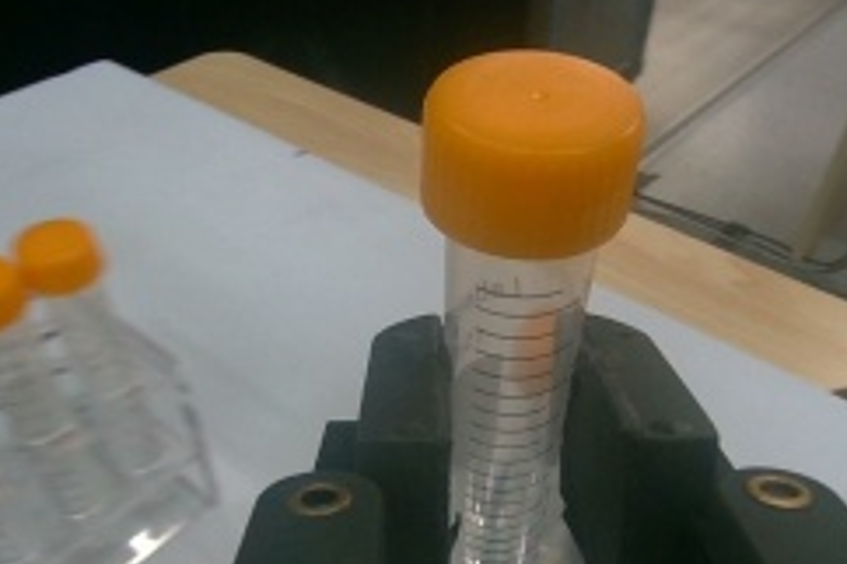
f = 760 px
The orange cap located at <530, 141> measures 0.7 in across.
